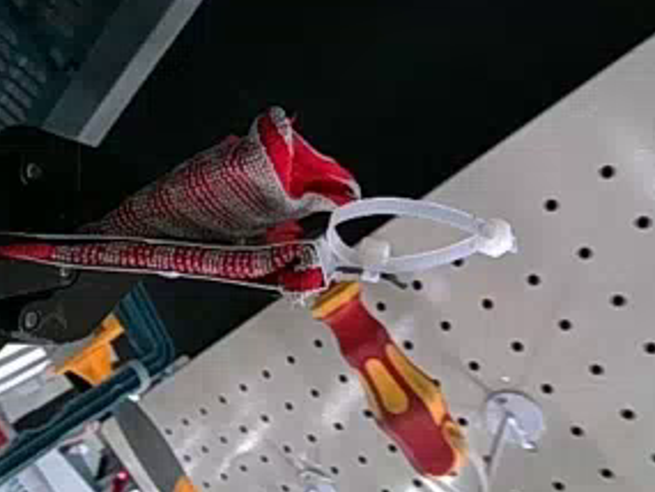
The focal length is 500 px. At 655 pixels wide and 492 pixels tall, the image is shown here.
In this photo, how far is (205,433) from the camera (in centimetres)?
43.5

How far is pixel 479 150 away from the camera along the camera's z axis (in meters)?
0.281

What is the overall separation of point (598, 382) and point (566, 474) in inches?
2.60

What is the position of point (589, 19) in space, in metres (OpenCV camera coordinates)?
(0.128, -0.111, 0.235)

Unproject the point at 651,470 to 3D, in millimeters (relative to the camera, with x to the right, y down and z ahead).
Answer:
(177, 122, 261)

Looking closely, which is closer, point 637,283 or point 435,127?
point 637,283

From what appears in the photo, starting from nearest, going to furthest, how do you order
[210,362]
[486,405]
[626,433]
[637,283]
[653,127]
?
[653,127] < [637,283] < [626,433] < [486,405] < [210,362]

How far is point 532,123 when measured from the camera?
0.239 metres

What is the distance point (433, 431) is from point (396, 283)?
0.100 m

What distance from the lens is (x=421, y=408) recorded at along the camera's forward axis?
22.1cm

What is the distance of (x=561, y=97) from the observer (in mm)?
251

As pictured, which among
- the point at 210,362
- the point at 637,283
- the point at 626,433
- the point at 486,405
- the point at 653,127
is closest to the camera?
the point at 653,127

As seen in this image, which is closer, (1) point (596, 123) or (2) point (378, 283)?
(1) point (596, 123)

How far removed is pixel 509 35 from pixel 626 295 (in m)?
0.147

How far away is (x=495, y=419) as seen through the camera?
0.293 m

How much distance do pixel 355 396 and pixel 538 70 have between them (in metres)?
0.234

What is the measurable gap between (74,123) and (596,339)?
0.922 ft

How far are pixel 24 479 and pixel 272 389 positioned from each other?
20.0 centimetres

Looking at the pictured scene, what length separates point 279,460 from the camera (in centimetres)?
40.1

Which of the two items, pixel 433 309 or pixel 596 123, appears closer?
pixel 596 123

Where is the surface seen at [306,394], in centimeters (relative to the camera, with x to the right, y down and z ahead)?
(-1.5, 10.8, 36.4)

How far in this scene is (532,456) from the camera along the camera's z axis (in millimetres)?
292

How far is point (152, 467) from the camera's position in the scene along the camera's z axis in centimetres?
31.1
